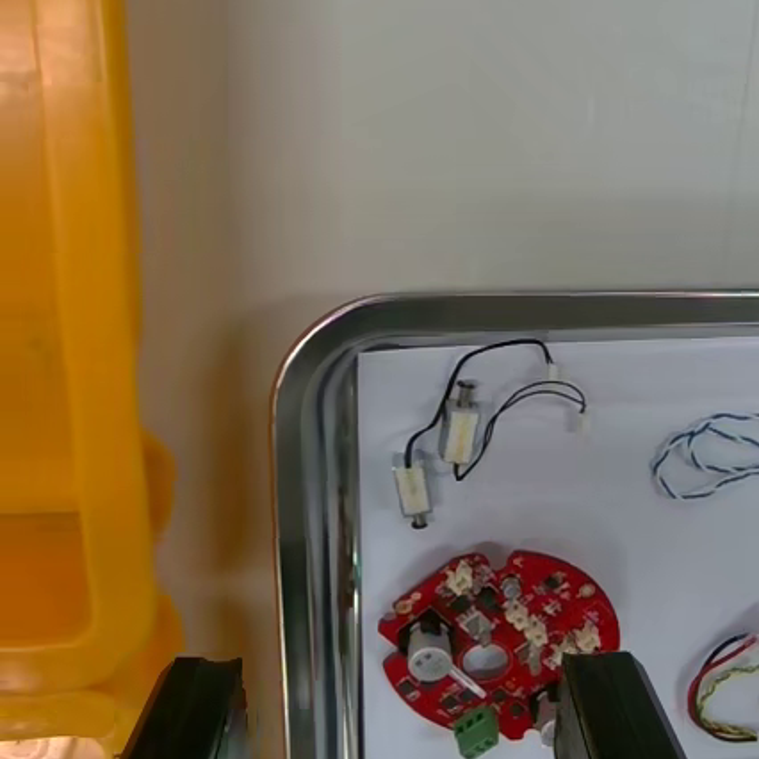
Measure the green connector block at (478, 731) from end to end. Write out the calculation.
Actual size ≈ 1.7 cm
Edges: (457, 742), (495, 723)
Apparent size = √((495 − 457)² + (742 − 723)²) = 42 px
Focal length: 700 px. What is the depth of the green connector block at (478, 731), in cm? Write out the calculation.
Depth = focal length × actual size ÷ apparent size = 700 × 1.7 ÷ 42 = 28.3 cm
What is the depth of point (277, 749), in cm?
28.0
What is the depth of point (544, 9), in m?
0.22
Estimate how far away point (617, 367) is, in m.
0.26
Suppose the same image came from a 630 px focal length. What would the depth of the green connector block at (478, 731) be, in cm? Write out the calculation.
Depth = focal length × actual size ÷ apparent size = 630 × 1.7 ÷ 42 = 25.5 cm
